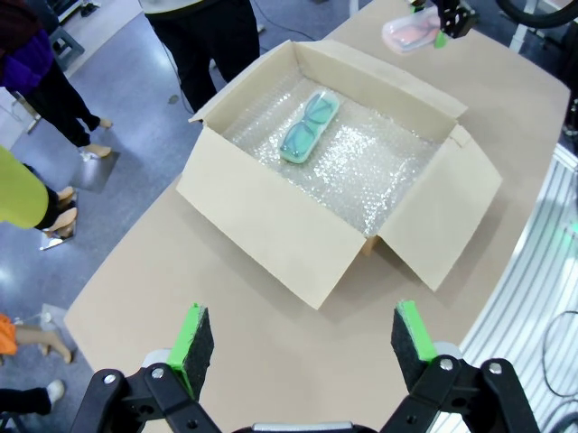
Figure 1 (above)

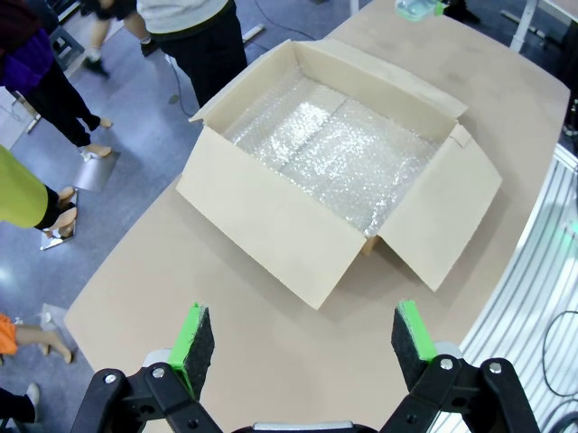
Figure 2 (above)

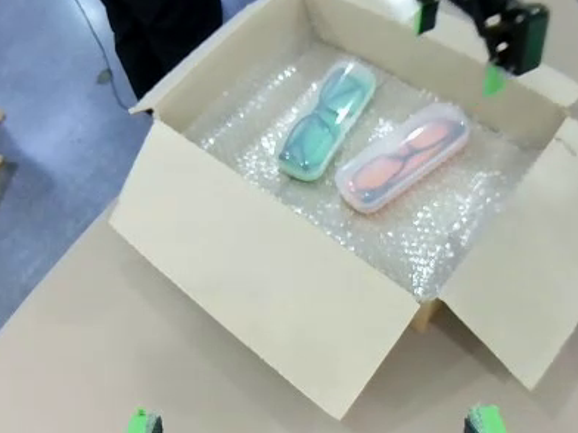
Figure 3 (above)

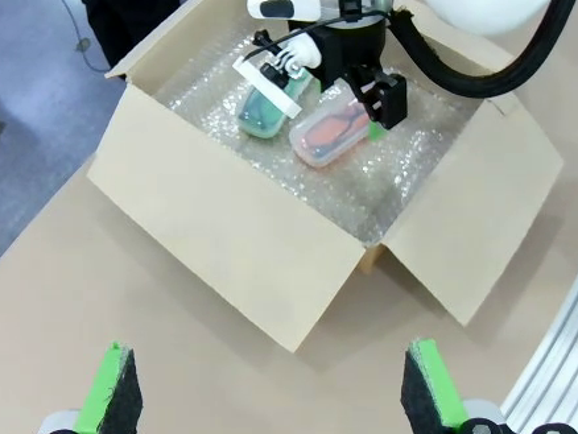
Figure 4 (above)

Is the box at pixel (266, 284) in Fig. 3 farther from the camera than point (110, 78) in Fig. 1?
Nope
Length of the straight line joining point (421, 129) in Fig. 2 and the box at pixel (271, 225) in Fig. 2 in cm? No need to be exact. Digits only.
33
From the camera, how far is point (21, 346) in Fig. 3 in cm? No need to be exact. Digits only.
57
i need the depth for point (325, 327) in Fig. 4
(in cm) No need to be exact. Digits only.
50
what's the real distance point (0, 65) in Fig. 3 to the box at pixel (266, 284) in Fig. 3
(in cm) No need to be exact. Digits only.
247
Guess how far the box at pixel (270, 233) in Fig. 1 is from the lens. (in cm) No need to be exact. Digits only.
48
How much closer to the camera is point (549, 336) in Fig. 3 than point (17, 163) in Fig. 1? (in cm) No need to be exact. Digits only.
80
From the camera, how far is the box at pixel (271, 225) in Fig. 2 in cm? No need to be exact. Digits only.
48
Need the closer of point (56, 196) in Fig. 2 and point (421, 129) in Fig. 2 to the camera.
point (421, 129) in Fig. 2
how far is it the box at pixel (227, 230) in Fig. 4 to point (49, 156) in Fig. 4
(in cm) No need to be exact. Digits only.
157
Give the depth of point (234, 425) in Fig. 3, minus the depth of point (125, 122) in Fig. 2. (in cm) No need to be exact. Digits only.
-154
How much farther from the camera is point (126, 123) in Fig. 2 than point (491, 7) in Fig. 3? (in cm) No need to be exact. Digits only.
166
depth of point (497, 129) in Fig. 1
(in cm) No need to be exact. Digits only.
56
